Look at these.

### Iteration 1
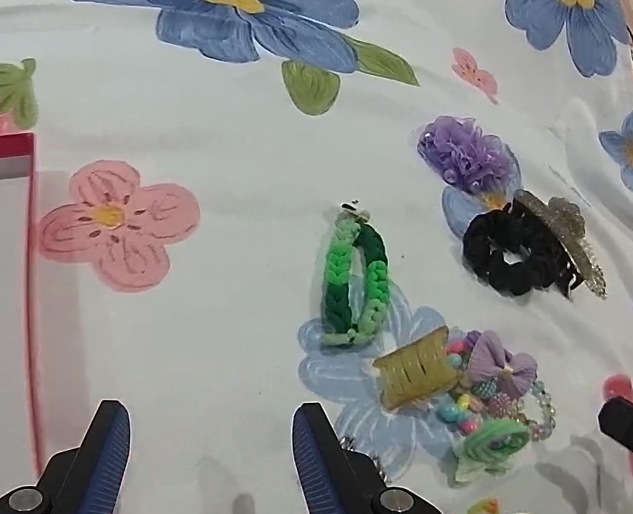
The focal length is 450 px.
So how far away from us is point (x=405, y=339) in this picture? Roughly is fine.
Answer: 24 centimetres
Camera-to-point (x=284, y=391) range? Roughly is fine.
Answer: 20 centimetres
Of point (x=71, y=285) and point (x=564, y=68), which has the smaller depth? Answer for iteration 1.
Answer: Point (x=71, y=285)
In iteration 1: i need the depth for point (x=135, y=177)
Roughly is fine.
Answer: 23 centimetres

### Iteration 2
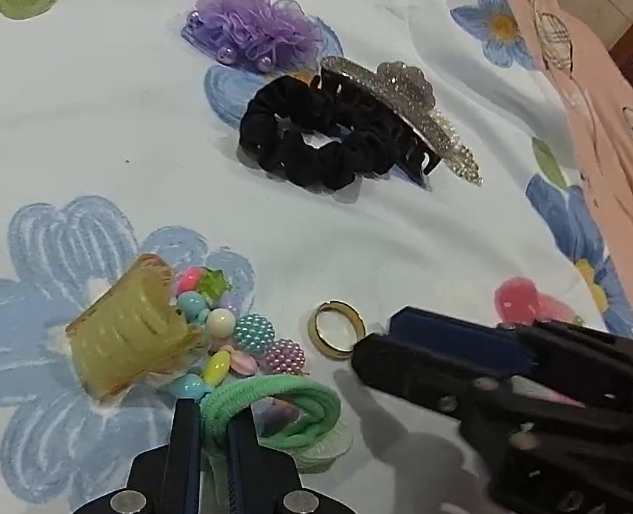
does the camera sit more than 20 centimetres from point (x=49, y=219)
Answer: No
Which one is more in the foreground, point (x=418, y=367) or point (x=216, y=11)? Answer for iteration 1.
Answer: Point (x=418, y=367)
